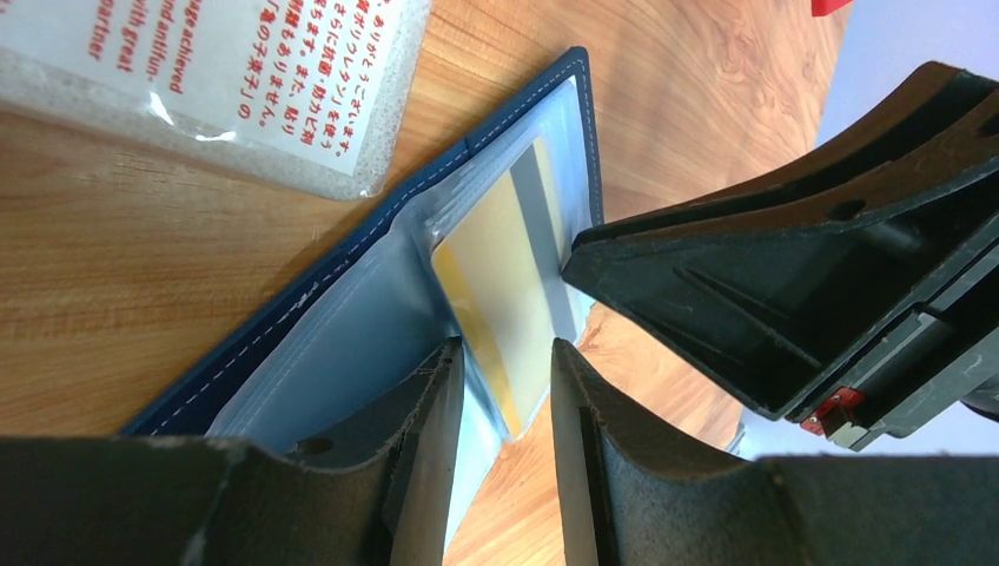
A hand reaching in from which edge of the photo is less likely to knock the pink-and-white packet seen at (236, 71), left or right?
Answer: right
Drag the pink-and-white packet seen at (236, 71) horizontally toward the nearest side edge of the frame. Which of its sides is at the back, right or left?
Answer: right
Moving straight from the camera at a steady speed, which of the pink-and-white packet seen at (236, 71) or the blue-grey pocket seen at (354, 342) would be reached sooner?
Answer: the pink-and-white packet
